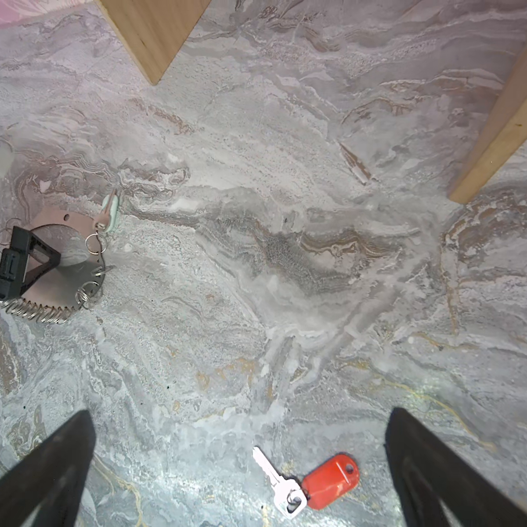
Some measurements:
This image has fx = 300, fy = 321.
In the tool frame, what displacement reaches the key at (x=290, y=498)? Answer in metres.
Right by 0.043 metres, down by 0.179 metres, forward by 0.067 metres.
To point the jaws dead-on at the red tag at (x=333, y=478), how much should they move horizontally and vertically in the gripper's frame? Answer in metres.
Right by 0.076 metres, down by 0.159 metres.
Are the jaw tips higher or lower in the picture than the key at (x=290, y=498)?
Higher.
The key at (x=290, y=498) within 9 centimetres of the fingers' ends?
No.
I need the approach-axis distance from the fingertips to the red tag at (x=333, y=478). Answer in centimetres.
7.0 centimetres.
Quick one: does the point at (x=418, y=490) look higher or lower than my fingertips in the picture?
Lower.
